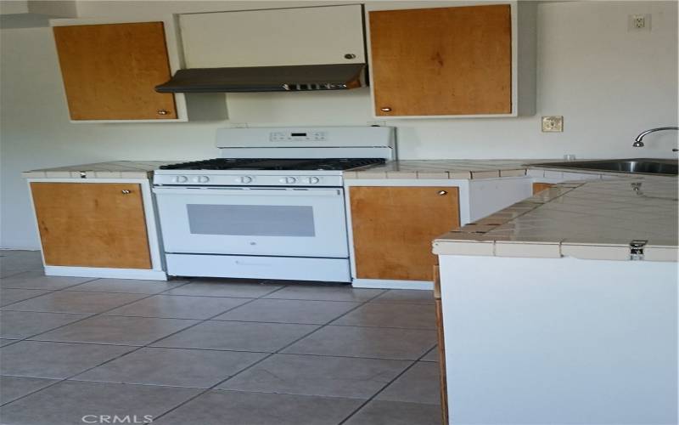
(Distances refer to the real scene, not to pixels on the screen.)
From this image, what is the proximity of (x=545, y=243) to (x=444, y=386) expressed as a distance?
0.56m

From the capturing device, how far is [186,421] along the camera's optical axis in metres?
2.78

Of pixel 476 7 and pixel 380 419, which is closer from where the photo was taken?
pixel 380 419

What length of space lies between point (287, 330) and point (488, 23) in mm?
2012

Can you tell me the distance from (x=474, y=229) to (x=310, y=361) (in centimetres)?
144

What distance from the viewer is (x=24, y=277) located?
5254mm

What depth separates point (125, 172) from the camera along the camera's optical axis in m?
4.81

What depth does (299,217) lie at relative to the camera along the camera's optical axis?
14.7ft

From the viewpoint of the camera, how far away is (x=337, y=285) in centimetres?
456

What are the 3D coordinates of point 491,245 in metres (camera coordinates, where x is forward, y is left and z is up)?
(1.94, -0.40, -0.09)

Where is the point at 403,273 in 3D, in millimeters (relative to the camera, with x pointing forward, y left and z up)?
(4316, -377, -357)

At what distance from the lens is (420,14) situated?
4.20m

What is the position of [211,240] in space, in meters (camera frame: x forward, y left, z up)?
(4.75, 0.83, -0.18)

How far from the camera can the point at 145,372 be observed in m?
3.30

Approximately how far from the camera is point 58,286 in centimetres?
495

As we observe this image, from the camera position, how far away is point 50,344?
3.77 m

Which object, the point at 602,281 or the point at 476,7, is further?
the point at 476,7

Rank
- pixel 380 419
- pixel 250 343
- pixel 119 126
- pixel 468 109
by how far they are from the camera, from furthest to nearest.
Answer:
1. pixel 119 126
2. pixel 468 109
3. pixel 250 343
4. pixel 380 419

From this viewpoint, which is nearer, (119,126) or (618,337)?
(618,337)

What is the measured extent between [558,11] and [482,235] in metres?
2.70

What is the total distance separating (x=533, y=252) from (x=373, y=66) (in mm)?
2693

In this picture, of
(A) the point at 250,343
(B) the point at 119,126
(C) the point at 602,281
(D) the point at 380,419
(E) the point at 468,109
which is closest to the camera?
(C) the point at 602,281

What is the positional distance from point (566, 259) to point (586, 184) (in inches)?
50.0
